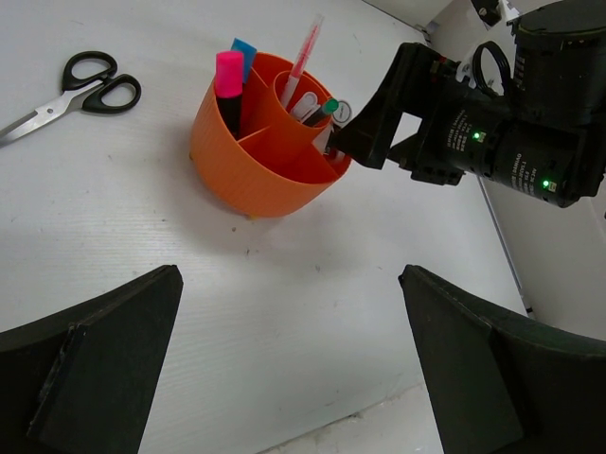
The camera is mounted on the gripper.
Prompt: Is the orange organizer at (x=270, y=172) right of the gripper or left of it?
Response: Left.

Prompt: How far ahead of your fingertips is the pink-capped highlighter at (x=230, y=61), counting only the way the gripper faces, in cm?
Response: 21.5 cm.

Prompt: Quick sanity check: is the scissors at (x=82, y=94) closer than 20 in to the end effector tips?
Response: Yes.

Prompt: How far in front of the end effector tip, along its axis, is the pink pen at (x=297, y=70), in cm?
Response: 22.9 cm.

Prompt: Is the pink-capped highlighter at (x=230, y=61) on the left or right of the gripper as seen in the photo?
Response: Left.

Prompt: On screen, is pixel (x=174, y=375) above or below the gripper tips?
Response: Below.

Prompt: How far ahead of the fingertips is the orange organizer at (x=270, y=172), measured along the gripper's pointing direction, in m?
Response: 0.155 m.

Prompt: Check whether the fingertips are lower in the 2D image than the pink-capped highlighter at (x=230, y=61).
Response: Yes.

